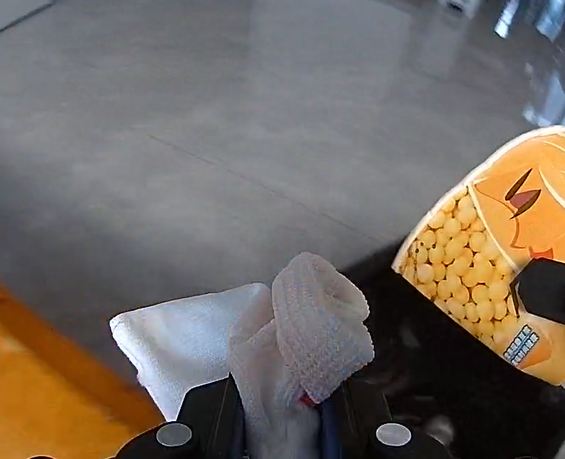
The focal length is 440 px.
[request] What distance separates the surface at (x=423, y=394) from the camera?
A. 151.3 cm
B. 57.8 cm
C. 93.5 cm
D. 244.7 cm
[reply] B
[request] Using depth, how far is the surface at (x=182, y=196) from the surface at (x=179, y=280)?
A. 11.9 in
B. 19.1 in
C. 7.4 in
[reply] C
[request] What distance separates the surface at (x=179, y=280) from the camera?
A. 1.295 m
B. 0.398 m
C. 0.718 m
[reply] C
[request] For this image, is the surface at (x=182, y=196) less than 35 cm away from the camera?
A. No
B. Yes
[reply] A
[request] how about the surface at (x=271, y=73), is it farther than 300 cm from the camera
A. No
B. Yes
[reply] A
